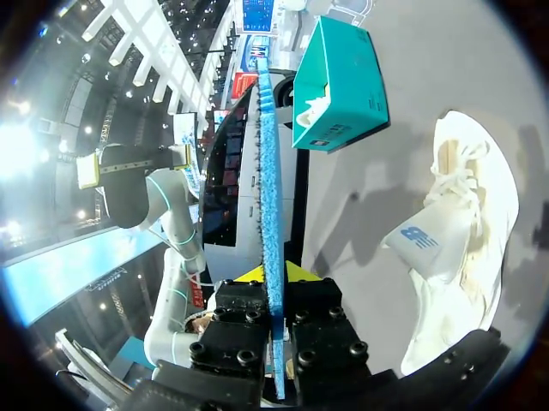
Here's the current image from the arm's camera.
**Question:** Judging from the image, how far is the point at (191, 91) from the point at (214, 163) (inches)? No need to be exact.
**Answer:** 234

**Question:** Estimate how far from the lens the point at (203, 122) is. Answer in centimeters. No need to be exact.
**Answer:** 625

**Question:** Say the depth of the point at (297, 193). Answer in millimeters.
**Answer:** 2623

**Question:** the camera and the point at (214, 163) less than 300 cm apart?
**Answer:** yes

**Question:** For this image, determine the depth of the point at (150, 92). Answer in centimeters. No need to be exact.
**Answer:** 450

